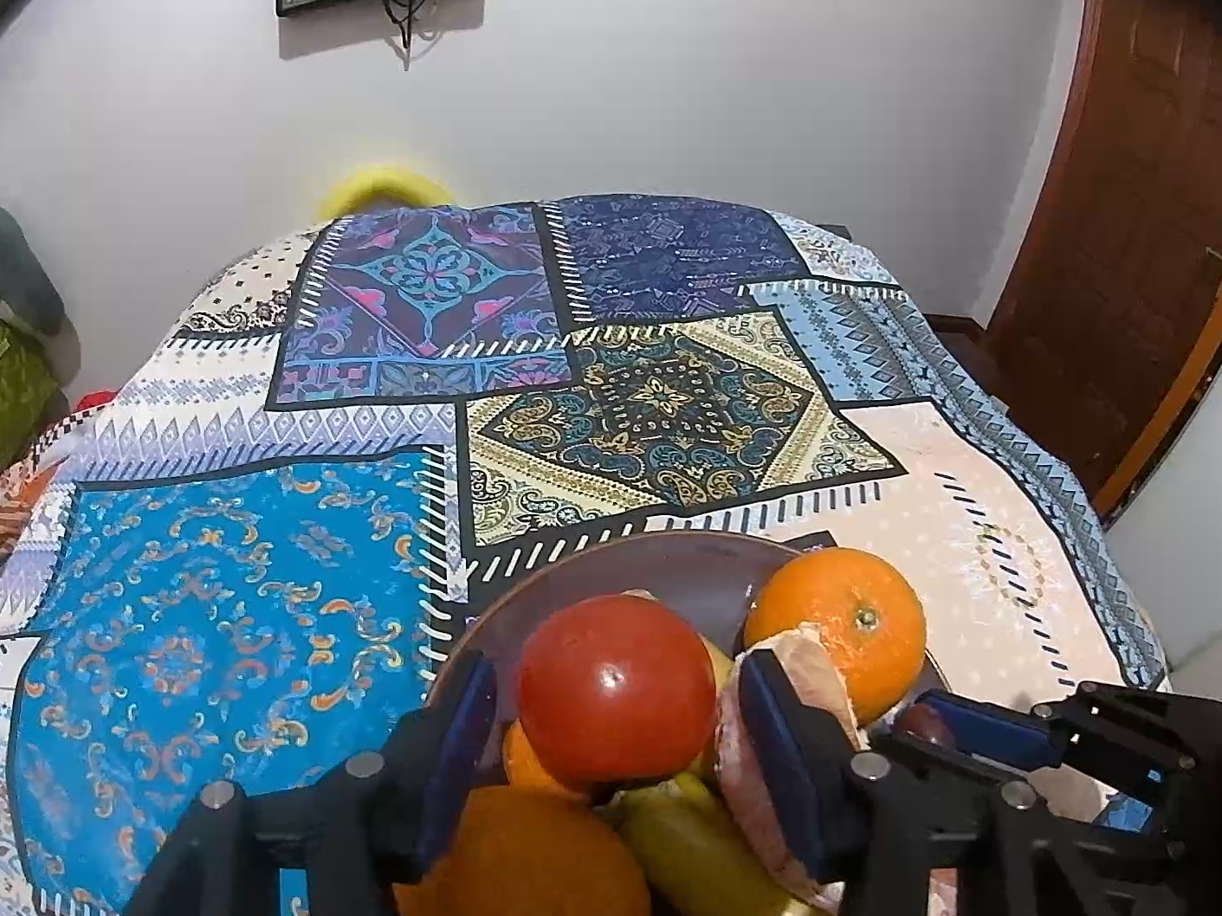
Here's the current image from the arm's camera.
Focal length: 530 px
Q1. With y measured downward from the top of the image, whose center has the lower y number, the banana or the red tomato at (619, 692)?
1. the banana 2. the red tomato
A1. 2.

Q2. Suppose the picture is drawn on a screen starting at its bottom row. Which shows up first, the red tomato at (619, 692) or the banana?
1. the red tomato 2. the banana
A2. 2.

